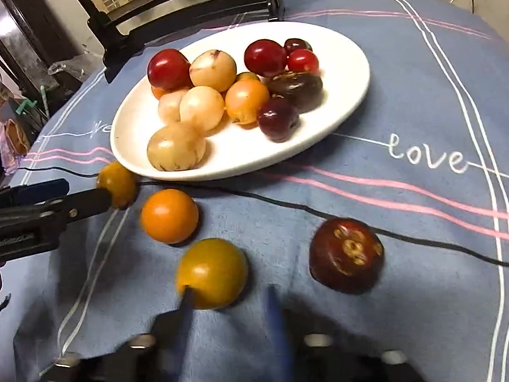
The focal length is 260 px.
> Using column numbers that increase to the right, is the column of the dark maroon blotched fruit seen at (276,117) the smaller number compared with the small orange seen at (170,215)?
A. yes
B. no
B.
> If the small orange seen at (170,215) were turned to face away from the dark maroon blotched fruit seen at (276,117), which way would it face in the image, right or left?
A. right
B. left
B.
